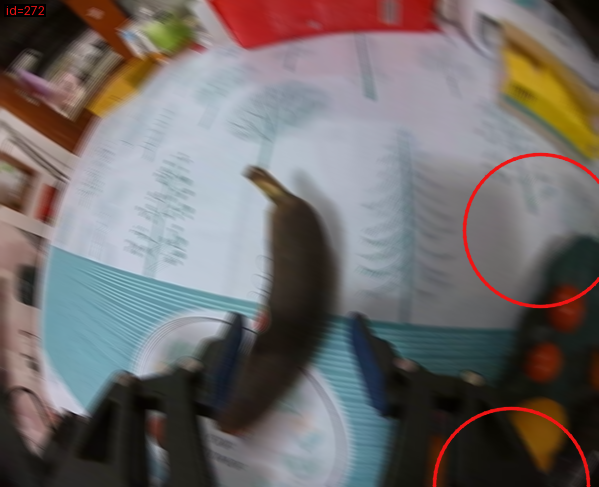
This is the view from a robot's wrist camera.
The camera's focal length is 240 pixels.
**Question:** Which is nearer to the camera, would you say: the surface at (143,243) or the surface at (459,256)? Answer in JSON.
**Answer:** {"answer": "surface at (459,256)"}

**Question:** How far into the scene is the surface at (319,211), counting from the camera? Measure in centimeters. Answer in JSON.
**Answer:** {"answer_cm": 15.9}

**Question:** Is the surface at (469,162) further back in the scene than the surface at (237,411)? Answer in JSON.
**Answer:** {"answer": true}

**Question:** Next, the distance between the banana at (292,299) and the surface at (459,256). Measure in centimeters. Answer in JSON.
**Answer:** {"answer_cm": 10.9}

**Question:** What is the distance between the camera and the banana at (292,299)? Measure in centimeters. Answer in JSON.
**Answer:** {"answer_cm": 11.7}

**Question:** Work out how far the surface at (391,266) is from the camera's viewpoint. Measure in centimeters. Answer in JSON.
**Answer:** {"answer_cm": 13.8}

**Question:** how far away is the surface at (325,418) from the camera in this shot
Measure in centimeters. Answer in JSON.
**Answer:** {"answer_cm": 12.0}

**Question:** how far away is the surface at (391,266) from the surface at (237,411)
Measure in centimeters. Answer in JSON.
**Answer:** {"answer_cm": 12.3}

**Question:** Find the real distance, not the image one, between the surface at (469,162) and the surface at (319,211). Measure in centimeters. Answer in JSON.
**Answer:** {"answer_cm": 12.5}

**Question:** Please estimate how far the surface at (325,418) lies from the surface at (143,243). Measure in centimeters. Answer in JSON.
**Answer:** {"answer_cm": 21.3}

